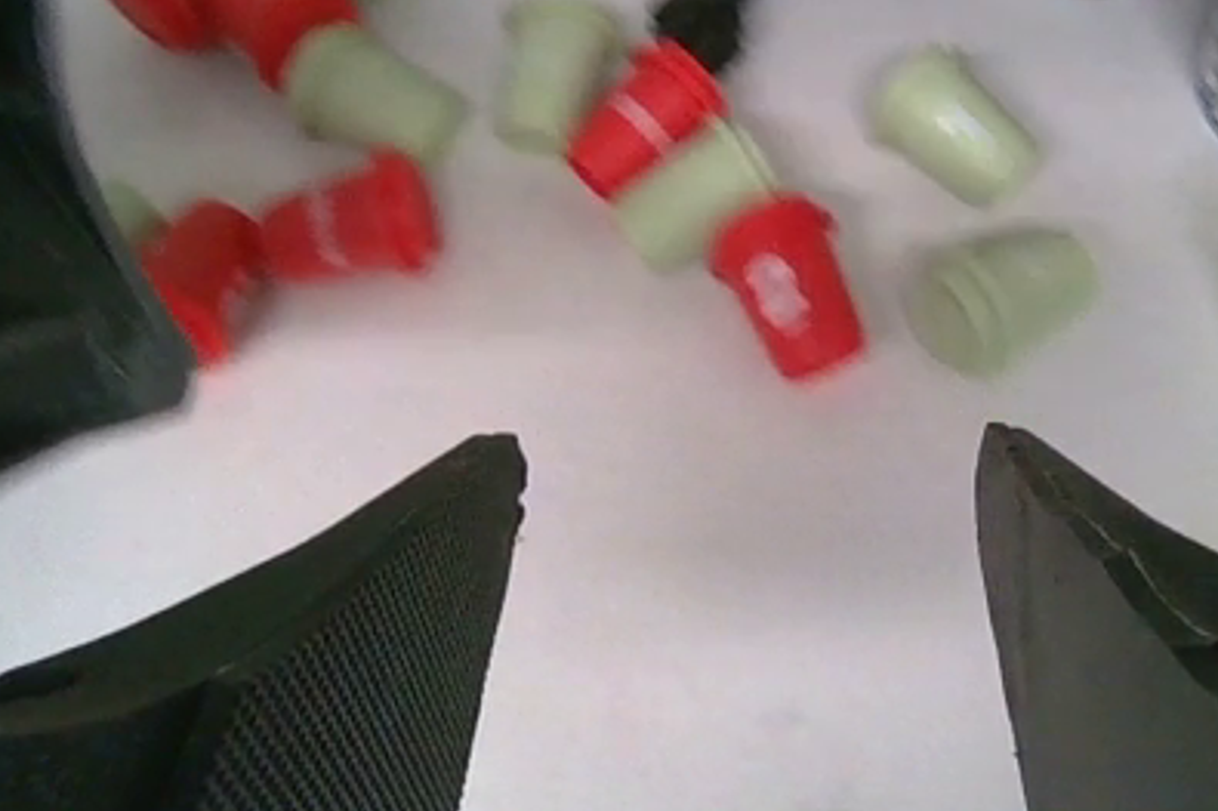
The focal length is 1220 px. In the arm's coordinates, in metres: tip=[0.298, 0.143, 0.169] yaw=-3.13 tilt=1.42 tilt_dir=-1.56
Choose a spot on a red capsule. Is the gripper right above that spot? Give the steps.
Red capsule: pixel (787, 279)
Going straight down, the gripper lands at: (755, 744)
Error right in the picture ≈ 0.010 m
Error up in the picture ≈ 0.109 m
Picture right, in the arm's axes = (cos(yaw), sin(yaw)) = (cos(-3.13), sin(-3.13)) = (-1.000, -0.012)
Picture up, in the arm's axes = (-sin(yaw), cos(yaw)) = (0.012, -1.000)
Move = error right × picture right + error up × picture up = 0.010 × (-1.000, -0.012) + 0.109 × (0.012, -1.000) = (-0.009, -0.109) m
New position = tip + move = (0.298, 0.143) + (-0.009, -0.109) = (0.289, 0.034) m
Distance to move = √((-0.009)² + (-0.109)²) = 0.109 m
Lined up (within 0.02 m)? 0.109 ≥ 0.02, so no
